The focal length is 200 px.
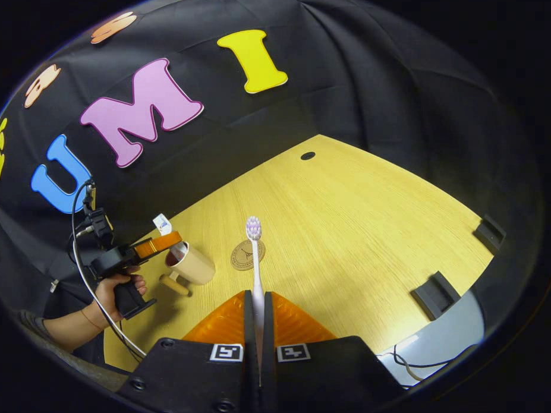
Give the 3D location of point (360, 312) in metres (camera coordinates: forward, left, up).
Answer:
(0.225, -0.134, -0.177)

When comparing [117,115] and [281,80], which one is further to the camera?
[281,80]

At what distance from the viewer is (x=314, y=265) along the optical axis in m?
0.33

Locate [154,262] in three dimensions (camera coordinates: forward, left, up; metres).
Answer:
(0.574, 0.441, -0.235)

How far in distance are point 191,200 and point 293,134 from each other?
53.1 centimetres

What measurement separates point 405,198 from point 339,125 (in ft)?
1.75

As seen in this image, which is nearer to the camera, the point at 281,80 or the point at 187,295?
the point at 187,295

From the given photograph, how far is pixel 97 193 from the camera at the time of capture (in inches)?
19.70

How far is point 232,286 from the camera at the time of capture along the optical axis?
14.45 inches

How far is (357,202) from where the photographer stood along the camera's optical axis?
0.40m

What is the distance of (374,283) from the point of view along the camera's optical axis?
0.827 ft

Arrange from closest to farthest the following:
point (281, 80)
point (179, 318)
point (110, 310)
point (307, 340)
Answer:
point (307, 340)
point (110, 310)
point (179, 318)
point (281, 80)

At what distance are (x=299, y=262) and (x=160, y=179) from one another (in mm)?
598

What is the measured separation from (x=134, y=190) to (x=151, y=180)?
0.286 feet

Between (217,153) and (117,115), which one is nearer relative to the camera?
(117,115)

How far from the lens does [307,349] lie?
6.1 centimetres

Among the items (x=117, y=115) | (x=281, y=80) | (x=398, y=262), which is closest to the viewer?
(x=398, y=262)

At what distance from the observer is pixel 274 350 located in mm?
66

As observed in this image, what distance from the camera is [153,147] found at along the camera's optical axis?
0.53 metres

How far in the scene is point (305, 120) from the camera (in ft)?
2.34

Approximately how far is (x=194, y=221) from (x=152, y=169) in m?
0.27

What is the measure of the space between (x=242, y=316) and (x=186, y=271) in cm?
32.1

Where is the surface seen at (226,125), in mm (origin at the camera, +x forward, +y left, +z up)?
(601, 162, 327)
